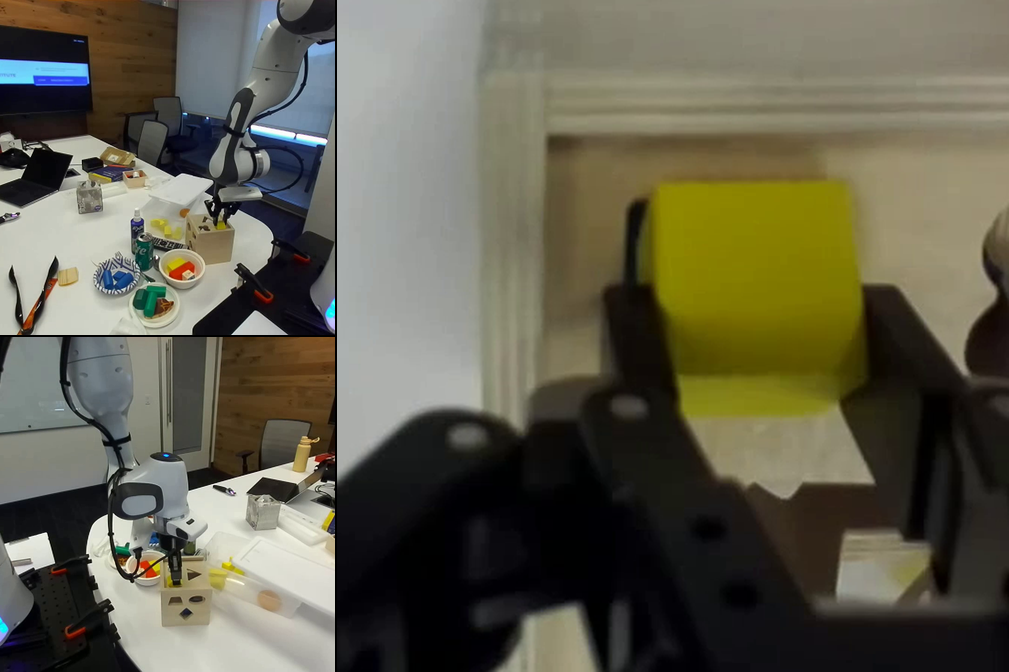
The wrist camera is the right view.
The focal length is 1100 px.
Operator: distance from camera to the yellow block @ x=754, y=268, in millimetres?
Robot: 160 mm
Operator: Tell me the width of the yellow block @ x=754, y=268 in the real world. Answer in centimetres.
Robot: 3.0 cm
